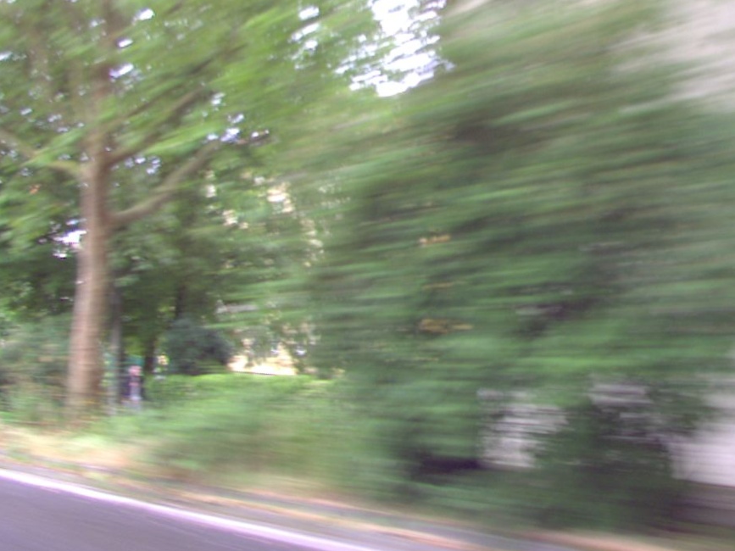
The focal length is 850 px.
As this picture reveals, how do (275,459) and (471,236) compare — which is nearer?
(471,236)

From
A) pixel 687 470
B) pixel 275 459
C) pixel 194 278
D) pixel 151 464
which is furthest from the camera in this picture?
pixel 194 278

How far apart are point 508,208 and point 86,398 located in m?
10.1

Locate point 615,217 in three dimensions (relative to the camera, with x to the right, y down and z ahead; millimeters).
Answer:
(1536, -351, 5110)

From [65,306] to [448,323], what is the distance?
22.4 metres

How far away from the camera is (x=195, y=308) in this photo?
22.9 metres

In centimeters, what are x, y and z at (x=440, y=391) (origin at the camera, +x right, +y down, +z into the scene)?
(54, 83, 613)

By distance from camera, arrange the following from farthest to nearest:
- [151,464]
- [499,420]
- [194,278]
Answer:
[194,278]
[151,464]
[499,420]

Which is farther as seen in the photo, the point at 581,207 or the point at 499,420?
the point at 499,420

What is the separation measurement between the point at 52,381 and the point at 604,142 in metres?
12.4

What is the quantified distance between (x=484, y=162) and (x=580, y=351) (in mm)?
1499

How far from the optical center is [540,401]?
5.17 metres

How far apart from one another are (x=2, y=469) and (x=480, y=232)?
8.67 metres

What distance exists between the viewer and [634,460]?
619 centimetres

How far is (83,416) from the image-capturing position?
1320cm

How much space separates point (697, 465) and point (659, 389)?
559 millimetres

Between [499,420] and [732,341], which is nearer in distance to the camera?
[732,341]

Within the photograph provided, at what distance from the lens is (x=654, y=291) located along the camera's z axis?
4.82 m

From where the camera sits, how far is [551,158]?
17.0ft

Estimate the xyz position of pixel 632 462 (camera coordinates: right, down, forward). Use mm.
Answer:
(1796, 1223, 5483)

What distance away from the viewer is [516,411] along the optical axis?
5.88 m

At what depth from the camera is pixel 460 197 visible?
19.0ft

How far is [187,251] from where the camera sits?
2155 cm
